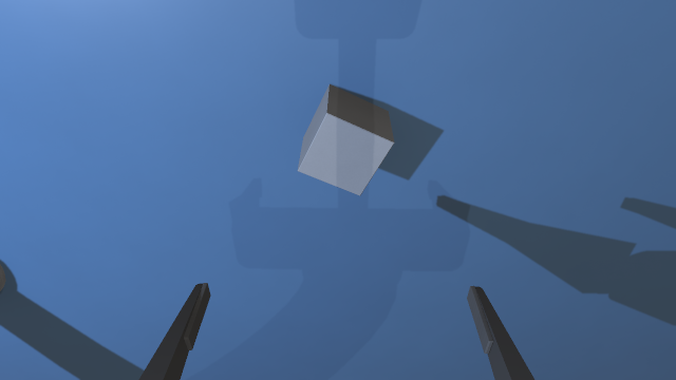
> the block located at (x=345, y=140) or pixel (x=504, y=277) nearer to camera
The block located at (x=345, y=140)
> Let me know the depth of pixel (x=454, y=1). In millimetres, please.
209 mm
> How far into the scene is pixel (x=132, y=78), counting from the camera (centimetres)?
23.6 cm
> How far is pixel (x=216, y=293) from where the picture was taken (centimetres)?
34.7 cm
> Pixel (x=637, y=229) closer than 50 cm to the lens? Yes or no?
Yes
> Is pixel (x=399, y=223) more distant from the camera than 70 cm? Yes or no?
No
